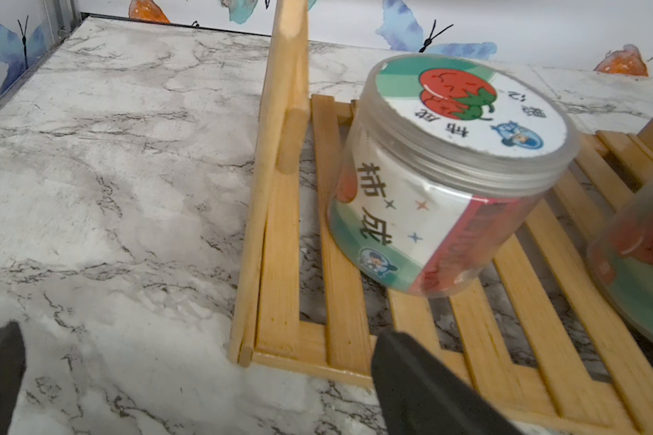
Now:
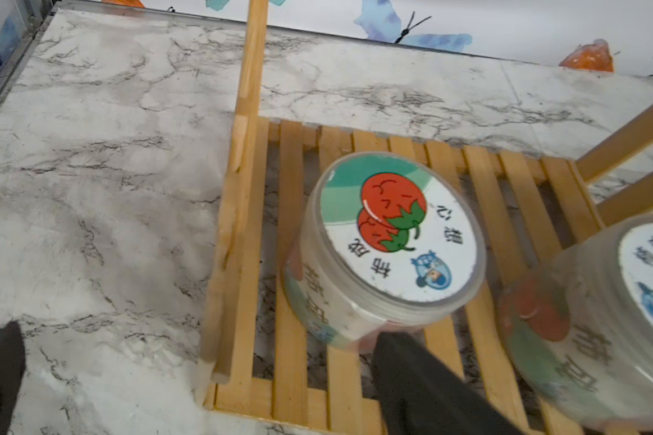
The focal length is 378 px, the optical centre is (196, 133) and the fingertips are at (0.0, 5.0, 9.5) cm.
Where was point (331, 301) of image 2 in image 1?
[396, 197]
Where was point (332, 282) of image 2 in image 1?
[397, 161]
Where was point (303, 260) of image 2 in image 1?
[357, 163]
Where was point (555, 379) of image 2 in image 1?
out of view
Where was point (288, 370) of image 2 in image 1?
[344, 312]
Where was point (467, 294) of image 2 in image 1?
[565, 157]
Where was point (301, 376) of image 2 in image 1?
[361, 321]
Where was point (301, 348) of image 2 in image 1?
[358, 292]
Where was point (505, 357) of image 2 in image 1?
[613, 312]
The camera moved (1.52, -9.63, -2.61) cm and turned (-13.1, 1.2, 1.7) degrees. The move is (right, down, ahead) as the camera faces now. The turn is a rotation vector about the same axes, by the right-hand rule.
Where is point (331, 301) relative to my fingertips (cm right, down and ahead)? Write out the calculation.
Match in image 1: (396, 197)
Lens distortion: small
Without the rotation = (396, 197) rotated by (13.1, -1.2, -1.7) degrees = (384, 104)
Parallax in y = 104 - 301 = -197 px
Pixels from centre = 104 - 133 = -29 px
Depth = (focal length * move down - pixels from centre * move ahead) / parallax = (378 * (-9.63) - (-29) * (-2.61)) / (-197) = (-3640.14 - 75.69) / (-197) = -3715.83 / (-197) = 18.9 cm
Right of the camera: about 6.7 cm
Down from the camera: about 7.8 cm
Offset = (right, down, depth) - fingertips = (6.7, 7.8, 18.9) - (0.0, 5.0, 9.5) = (6.7, 2.8, 9.4) cm
If I closed now, would that point be between the fingertips? no
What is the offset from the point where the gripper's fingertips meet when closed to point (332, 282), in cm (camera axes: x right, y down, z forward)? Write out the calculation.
Match in image 1: (397, 161)
Lens distortion: small
Without the rotation = (397, 161) rotated by (13.1, -1.2, -1.7) degrees = (389, 68)
Parallax in y = 68 - 282 = -214 px
Pixels from centre = 68 - 133 = -65 px
Depth = (focal length * move down - pixels from centre * move ahead) / parallax = (378 * (-9.63) - (-65) * (-2.61)) / (-214) = (-3640.14 - 169.65) / (-214) = -3809.79 / (-214) = 17.8 cm
Right of the camera: about 6.4 cm
Down from the camera: about 6.5 cm
Offset = (right, down, depth) - fingertips = (6.4, 6.5, 17.8) - (0.0, 5.0, 9.5) = (6.4, 1.5, 8.3) cm
If I closed now, would that point be between the fingertips? no
